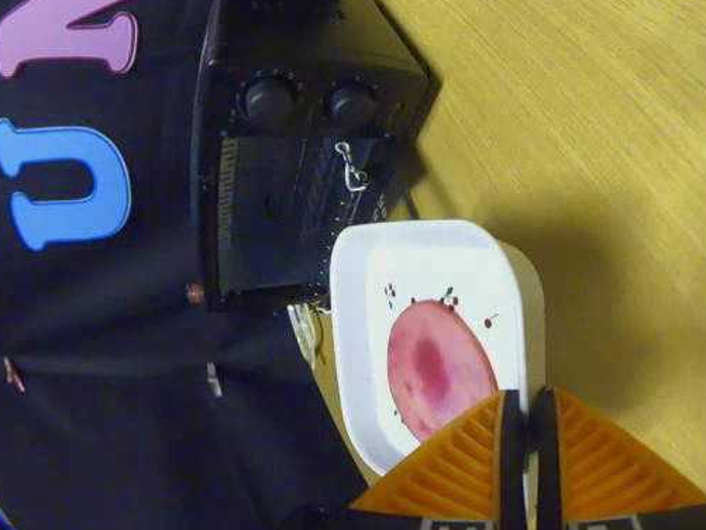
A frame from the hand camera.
depth excess of the spot at pixel column 166, row 168 over the spot at pixel column 385, row 112: 19.1 in.
the spot at pixel column 417, row 59 depth (from camera): 13.9 in.
which nearer the spot at pixel column 389, row 206 vs the spot at pixel column 326, row 90: The spot at pixel column 326, row 90.
less depth (the spot at pixel column 702, row 371 vs the spot at pixel column 157, row 316): The spot at pixel column 702, row 371.
the spot at pixel column 157, row 316 / the spot at pixel column 389, row 206 distance: 35.4 in.
